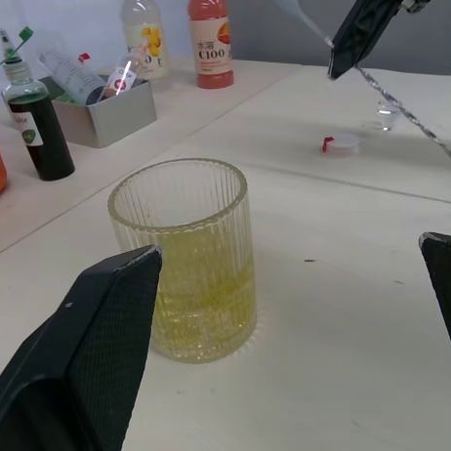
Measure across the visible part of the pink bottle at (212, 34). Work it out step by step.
Actual size ≈ 6.1 cm
Edge pixels: (192, 37), (229, 32)
Size in pixels = √((229 − 192)² + (37 − 32)²) = 37 px
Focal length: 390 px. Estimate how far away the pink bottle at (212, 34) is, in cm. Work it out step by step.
Distance = focal length × actual size / size in pixels = 390 × 6.1 / 37 = 64.3 cm
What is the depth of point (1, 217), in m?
0.358
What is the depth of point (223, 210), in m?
0.180
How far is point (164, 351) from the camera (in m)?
0.224
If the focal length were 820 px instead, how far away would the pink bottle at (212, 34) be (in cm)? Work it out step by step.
Distance = focal length × actual size / size in pixels = 820 × 6.1 / 37 = 135.2 cm
